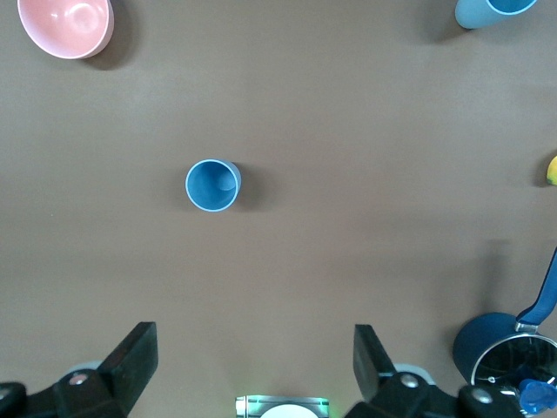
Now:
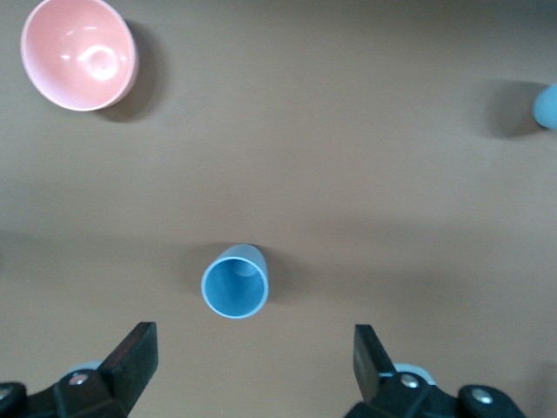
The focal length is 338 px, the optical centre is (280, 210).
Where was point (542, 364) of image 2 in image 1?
[489, 242]
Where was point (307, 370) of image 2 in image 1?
[289, 267]
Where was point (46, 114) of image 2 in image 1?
[45, 70]
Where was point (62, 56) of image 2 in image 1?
[51, 14]
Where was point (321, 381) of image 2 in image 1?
[302, 276]
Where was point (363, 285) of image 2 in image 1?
[326, 187]
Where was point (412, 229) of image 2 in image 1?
[363, 133]
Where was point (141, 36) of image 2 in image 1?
out of view
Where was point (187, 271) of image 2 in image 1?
[178, 191]
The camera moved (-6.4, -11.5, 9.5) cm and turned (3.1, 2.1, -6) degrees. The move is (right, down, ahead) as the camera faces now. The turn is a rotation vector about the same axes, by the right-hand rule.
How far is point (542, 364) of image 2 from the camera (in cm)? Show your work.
Same point in image 1: (489, 242)
Lens distortion: small
With the camera's turn undone = (489, 242) rotated by (-3.1, -2.1, 6) degrees = (469, 280)
Parallax in y = 280 − 364 = -84 px
Pixels from centre = 280 − 210 = 70 px
Depth = (focal length × move down − pixels from centre × move ahead) / parallax = (338 × (-11.5) − 70 × 9.5) / (-84) = (-3887 − 665) / (-84) = -4552 / (-84) = 54.2 cm
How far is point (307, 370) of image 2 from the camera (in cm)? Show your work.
Same point in image 1: (289, 267)
Lens distortion: small
With the camera's turn undone = (289, 267) rotated by (-3.1, -2.1, 6) degrees = (270, 286)
Parallax in y = 286 − 370 = -84 px
Pixels from centre = 286 − 210 = 76 px
Depth = (focal length × move down − pixels from centre × move ahead) / parallax = (338 × (-11.5) − 76 × 9.5) / (-84) = (-3887 − 722) / (-84) = -4609 / (-84) = 54.9 cm
